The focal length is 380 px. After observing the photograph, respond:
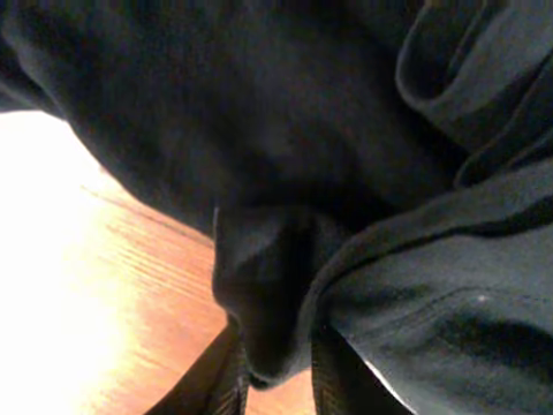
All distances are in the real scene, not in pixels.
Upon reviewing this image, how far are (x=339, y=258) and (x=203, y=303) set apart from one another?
0.07 meters

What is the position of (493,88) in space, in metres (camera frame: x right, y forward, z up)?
(0.045, 0.076, 0.025)

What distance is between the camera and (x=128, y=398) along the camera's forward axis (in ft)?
0.58

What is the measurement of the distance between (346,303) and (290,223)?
0.03m

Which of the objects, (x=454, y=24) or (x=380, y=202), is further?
(x=380, y=202)

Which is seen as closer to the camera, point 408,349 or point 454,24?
point 454,24

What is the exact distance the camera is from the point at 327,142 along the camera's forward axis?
9.4 cm

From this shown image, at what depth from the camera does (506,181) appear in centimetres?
8.1

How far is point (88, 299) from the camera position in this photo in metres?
0.15

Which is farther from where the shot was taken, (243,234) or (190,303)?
(190,303)

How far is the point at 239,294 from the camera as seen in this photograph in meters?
0.10

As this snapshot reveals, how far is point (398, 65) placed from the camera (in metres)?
0.08

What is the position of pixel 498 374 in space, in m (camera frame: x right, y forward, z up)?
(0.060, 0.100, -0.045)

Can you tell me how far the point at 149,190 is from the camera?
0.336 feet

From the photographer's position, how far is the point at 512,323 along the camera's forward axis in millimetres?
97

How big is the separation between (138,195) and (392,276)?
7.1 centimetres

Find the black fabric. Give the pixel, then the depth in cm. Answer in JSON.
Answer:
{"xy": [375, 138], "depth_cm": 9.1}
